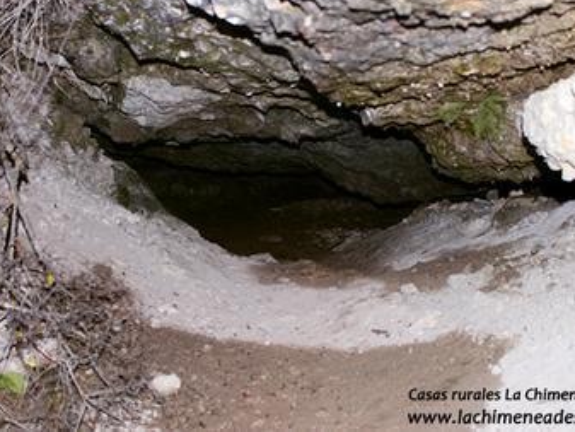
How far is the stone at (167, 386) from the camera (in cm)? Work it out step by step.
Edges: (148, 384), (182, 384)
True size ~ 12.5 cm
Size in the image = 182 - 148 = 34 px
Focal length ~ 790 px
Depth = focal length * true size / size in the image = 790 * 12.5 / 34 = 290.4 cm
